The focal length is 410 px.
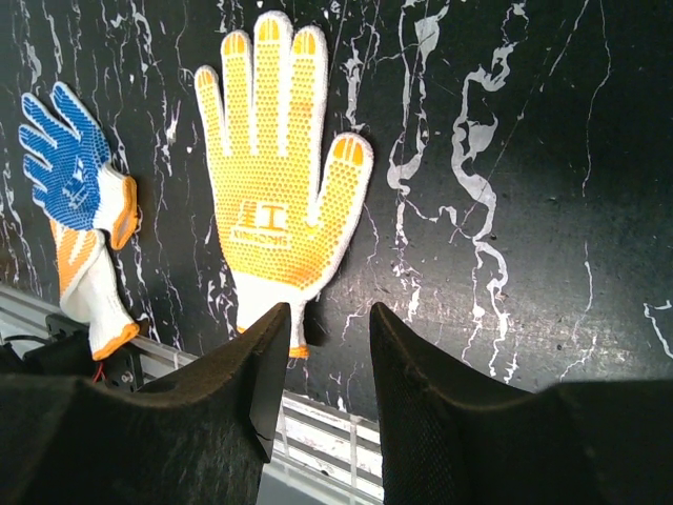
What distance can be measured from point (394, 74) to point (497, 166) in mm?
79

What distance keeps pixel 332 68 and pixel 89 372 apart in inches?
17.76

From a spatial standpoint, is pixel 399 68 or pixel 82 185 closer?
pixel 399 68

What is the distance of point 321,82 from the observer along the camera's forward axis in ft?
0.829

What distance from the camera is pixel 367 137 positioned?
0.827ft

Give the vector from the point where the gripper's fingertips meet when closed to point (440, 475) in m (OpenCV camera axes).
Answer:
(0.017, 0.012, -0.089)

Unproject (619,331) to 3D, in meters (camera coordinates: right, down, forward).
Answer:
(0.141, 0.037, 0.203)

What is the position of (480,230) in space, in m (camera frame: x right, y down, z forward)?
(0.079, -0.015, 0.229)

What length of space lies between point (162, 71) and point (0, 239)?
458 mm

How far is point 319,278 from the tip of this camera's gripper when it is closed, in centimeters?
12.8

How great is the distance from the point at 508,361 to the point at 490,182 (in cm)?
10.3

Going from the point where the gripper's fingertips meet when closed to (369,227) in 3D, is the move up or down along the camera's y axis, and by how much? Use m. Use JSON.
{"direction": "up", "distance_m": 0.038}

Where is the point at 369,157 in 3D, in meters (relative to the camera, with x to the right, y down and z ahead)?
(0.019, -0.060, 0.248)

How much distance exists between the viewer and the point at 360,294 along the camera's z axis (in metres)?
0.282

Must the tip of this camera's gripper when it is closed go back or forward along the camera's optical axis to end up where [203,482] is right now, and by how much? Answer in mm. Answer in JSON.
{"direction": "back", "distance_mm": 89}

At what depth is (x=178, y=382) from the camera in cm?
7.5

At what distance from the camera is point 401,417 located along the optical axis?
8.1 centimetres

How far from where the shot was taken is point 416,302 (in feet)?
0.853

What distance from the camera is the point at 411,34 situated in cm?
22.4

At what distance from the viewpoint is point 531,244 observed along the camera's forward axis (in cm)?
21.6

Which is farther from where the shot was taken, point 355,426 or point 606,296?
point 355,426

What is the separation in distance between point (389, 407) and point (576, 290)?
0.159 meters

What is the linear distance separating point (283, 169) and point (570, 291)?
190mm

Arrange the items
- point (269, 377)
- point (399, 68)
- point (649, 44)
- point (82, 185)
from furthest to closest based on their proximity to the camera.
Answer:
point (82, 185), point (399, 68), point (649, 44), point (269, 377)

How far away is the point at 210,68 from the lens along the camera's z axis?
30.0 cm

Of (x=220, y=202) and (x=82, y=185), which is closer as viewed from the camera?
(x=220, y=202)

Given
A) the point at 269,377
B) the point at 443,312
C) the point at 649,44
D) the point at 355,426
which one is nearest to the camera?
the point at 269,377
